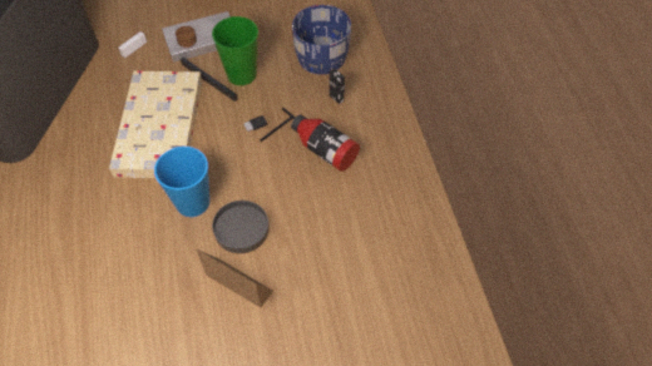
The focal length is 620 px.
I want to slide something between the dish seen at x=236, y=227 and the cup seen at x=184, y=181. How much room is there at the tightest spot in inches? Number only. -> 0.9
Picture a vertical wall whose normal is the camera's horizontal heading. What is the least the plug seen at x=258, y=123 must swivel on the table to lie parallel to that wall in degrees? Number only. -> 27
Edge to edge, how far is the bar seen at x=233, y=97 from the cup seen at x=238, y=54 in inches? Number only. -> 0.7
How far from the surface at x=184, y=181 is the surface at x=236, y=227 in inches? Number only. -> 4.6
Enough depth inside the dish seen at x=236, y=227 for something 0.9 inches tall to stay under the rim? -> no
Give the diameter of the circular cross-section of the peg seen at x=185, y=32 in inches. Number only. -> 1.5
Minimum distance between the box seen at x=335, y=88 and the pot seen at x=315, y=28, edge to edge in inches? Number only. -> 1.6
